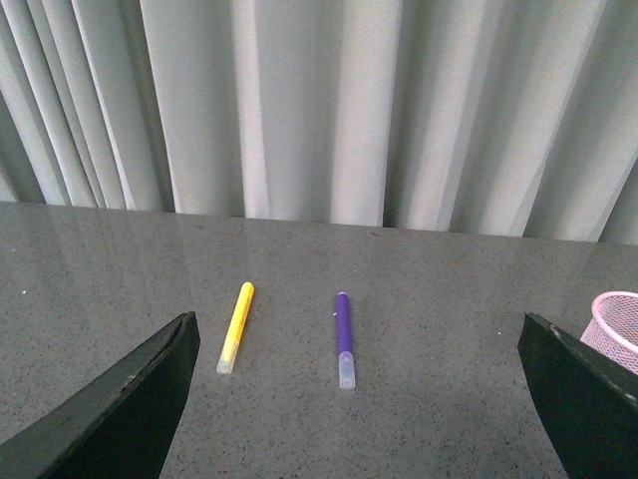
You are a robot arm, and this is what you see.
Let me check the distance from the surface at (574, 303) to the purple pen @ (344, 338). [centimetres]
32.2 cm

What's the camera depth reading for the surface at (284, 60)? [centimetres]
54.5 cm

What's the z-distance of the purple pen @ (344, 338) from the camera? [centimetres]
43.4 cm

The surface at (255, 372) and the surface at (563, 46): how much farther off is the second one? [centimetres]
10.6 cm

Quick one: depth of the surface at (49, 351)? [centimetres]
41.0 cm

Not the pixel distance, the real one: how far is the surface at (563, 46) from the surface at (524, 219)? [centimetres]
25.2 cm

